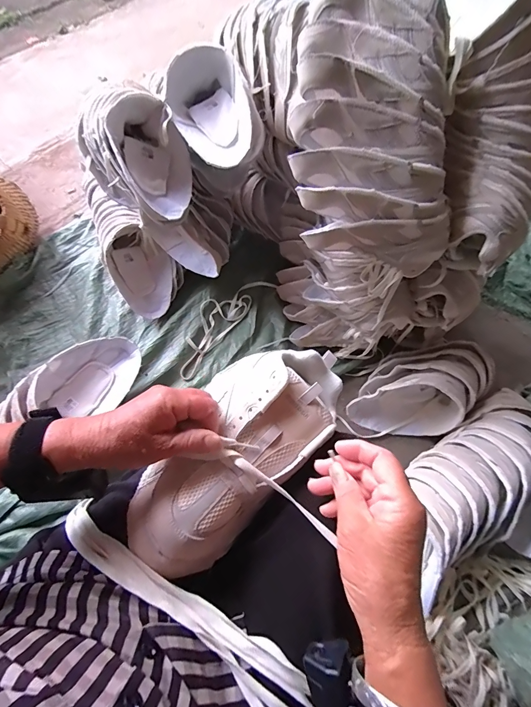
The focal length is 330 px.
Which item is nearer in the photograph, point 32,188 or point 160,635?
point 160,635

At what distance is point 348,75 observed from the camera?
43.0cm

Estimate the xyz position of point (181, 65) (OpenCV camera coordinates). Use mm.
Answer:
(-150, -516, 589)

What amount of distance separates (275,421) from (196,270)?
0.61 m

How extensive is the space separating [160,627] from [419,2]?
2.502 feet

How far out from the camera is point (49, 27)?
1.89 meters

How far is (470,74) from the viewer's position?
18.60 inches

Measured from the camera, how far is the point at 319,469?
30.0 cm

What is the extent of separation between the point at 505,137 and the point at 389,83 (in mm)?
200

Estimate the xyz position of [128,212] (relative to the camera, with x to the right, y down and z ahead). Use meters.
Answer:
(-0.336, -0.346, 0.805)

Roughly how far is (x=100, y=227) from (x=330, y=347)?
678 mm

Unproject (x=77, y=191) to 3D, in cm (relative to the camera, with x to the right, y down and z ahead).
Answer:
(-59.6, -51.3, 104.1)

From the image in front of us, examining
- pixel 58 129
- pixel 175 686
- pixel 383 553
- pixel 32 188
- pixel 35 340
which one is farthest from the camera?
pixel 58 129

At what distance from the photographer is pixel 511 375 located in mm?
809

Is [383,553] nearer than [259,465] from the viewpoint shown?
Yes

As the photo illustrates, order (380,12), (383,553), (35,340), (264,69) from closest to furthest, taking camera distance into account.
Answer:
1. (383,553)
2. (380,12)
3. (264,69)
4. (35,340)

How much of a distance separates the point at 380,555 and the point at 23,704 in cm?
20.3

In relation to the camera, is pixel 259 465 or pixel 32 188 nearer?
pixel 259 465

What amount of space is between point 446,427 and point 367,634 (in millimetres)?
609

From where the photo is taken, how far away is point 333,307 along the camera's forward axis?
0.66 meters

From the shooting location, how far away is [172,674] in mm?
250

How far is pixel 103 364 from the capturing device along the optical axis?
2.347ft

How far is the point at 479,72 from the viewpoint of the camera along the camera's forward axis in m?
0.47
